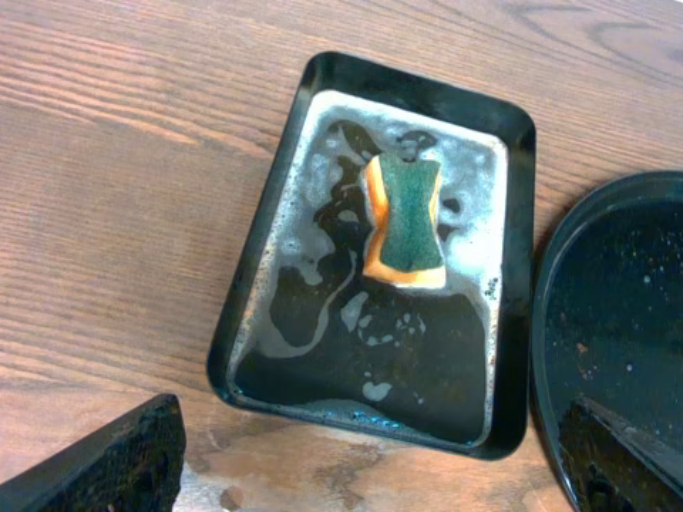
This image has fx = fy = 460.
Find the green-and-orange sponge and give the pixel. If it isn't there, say absent.

column 404, row 222

which is nearer, the surface at column 337, row 484 or the surface at column 259, row 54

the surface at column 337, row 484

Is distance camera to the rectangular black pan located at column 271, row 307 smaller than 700 millimetres? Reply YES or NO. If it isn't there, say absent.

YES

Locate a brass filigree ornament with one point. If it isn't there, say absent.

absent

